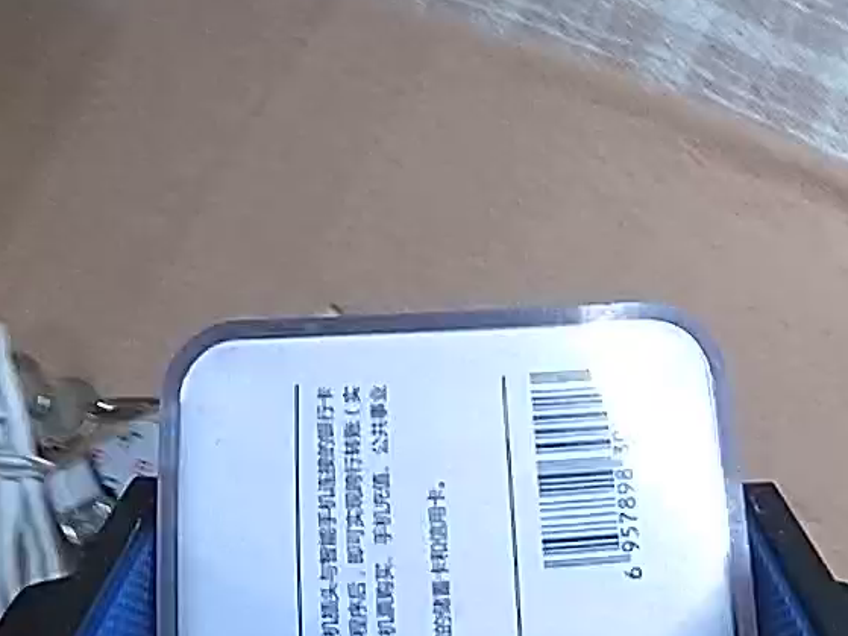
- Should a centred tool travel away from or towards the right side of the frame to grab the barcode?
A: towards
B: away from
- A: towards
- Going by the picture, should the barcode be shifted right or left to make it less off-centre?
A: left
B: right
- A: left
